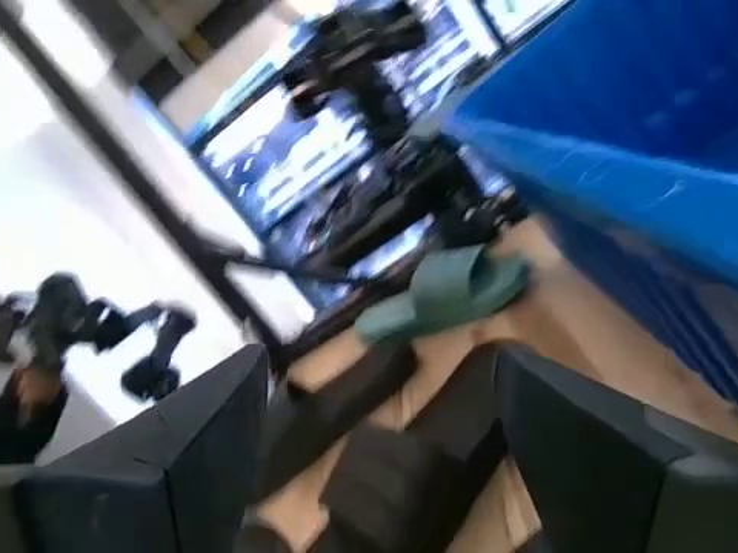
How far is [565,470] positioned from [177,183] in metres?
4.219

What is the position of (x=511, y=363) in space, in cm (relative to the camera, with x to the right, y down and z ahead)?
(2.7, 1.7, 9.7)

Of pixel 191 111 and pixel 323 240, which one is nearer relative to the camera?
pixel 323 240

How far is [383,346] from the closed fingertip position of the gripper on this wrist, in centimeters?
49.7

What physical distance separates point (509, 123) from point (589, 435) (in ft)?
1.654

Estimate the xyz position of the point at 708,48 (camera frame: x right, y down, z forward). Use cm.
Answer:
(33.5, -22.6, 51.3)

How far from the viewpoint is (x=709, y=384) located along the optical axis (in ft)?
1.038

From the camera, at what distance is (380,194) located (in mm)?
1183

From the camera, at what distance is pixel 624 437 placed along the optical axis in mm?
66

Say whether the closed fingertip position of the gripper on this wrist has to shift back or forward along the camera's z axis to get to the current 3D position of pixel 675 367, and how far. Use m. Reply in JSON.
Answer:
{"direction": "forward", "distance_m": 0.242}

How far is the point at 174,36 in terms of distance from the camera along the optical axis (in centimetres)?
369.7

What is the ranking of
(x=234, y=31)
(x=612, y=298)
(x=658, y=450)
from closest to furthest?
(x=658, y=450), (x=612, y=298), (x=234, y=31)

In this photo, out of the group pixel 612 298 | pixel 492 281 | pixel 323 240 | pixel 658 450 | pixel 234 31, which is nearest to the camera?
pixel 658 450

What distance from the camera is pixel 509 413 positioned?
0.097m

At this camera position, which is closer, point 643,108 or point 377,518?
point 377,518

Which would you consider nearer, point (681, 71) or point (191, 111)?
point (681, 71)

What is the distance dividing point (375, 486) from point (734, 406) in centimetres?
23.1

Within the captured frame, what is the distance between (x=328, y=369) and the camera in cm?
73.6

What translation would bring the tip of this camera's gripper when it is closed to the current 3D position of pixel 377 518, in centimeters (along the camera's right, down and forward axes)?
(0.2, 15.3, 24.3)

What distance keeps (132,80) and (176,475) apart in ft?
14.689

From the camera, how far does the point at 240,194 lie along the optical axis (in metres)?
3.971

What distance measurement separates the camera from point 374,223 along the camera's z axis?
1094 millimetres

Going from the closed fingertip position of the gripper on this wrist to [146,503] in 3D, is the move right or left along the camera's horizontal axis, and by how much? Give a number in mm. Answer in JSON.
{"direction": "left", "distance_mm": 27}

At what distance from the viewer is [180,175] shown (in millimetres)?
3926

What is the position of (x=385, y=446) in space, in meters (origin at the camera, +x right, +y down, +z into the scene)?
(0.012, 0.132, 0.388)

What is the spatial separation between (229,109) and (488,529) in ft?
12.928

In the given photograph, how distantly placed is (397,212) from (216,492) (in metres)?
1.022
